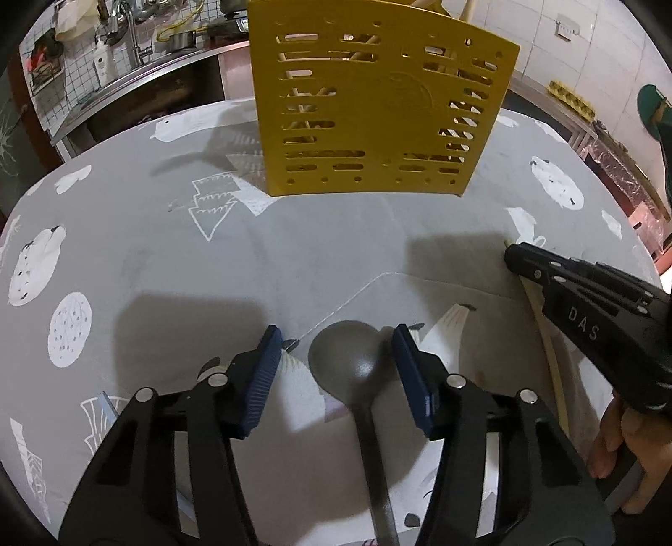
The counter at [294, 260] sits 14.4cm from the camera.
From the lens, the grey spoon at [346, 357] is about 11.7cm away.
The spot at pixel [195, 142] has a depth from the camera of 20.1cm.
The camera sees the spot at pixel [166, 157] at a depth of 19.0cm.
